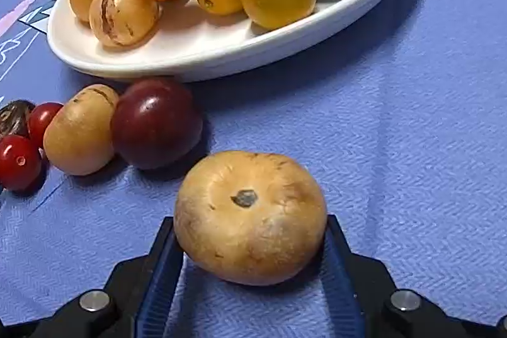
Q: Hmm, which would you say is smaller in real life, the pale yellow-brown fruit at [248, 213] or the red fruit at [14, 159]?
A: the red fruit
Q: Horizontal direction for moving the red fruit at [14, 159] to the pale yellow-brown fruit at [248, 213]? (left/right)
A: right
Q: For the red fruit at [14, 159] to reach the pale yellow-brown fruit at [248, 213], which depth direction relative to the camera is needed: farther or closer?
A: closer
